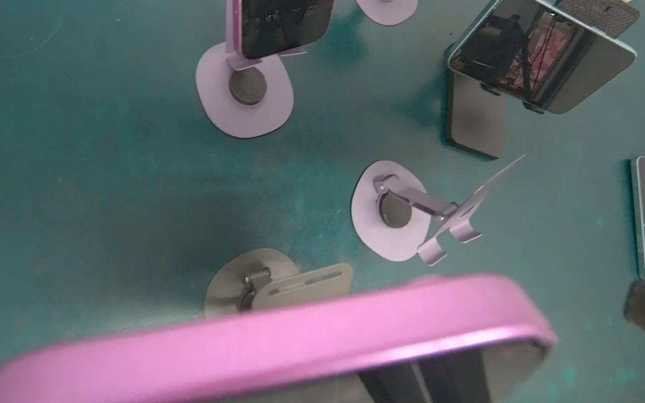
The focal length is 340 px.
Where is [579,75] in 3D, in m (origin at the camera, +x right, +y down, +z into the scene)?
(0.224, -0.107, 0.335)

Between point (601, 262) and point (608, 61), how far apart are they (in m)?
0.224

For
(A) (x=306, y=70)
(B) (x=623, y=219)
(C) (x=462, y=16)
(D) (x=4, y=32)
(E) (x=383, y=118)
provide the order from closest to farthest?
(D) (x=4, y=32) → (A) (x=306, y=70) → (E) (x=383, y=118) → (C) (x=462, y=16) → (B) (x=623, y=219)

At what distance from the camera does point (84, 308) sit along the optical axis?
0.213m

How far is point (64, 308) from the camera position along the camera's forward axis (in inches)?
8.18

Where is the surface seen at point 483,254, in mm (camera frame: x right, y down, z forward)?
(156, 47, 374)

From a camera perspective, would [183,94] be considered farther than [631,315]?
Yes

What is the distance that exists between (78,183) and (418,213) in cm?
29.2

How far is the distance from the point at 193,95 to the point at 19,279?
0.172 meters

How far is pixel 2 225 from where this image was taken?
0.195 meters

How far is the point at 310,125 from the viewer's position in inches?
12.05

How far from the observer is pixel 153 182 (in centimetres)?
24.1

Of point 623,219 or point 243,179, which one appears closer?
point 243,179

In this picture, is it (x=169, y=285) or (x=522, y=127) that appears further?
(x=522, y=127)

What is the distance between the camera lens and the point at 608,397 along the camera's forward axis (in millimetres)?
419

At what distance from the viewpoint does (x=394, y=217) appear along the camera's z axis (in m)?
0.323

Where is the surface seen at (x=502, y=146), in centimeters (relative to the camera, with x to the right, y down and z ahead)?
(18.9, -5.8, 39.7)

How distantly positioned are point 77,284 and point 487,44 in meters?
0.363

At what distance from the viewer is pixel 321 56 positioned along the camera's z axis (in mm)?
321

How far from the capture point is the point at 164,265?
0.239 m

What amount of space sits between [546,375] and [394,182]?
24.2cm

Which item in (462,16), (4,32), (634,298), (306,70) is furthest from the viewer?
(462,16)

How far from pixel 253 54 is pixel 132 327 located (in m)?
0.195
